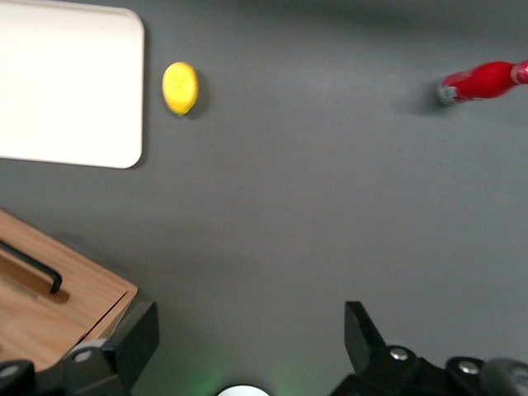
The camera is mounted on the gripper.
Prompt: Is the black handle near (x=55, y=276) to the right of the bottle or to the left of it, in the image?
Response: left

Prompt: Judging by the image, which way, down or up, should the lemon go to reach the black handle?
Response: down

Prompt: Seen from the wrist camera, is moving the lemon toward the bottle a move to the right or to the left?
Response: right

